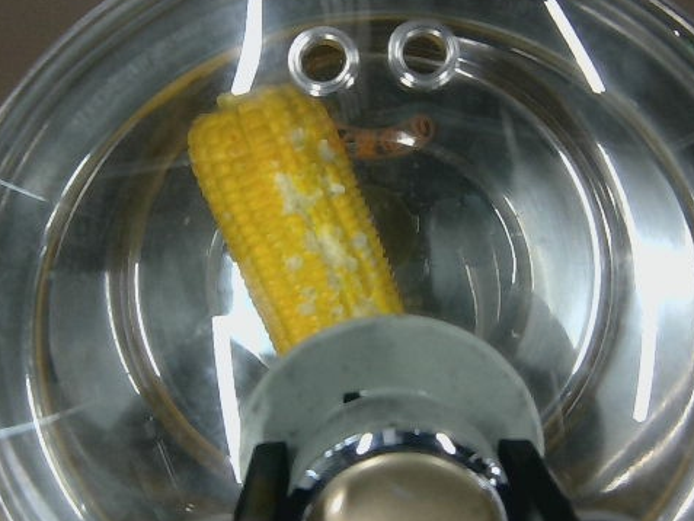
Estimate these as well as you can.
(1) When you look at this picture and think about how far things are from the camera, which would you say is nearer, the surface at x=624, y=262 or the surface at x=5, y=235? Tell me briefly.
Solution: The surface at x=5, y=235 is closer to the camera.
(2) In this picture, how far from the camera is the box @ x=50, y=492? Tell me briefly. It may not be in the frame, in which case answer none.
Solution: none
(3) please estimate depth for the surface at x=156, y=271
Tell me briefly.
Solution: Approximately 0.265 meters.
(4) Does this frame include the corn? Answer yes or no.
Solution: yes
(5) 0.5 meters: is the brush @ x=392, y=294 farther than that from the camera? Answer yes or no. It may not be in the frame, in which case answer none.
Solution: none
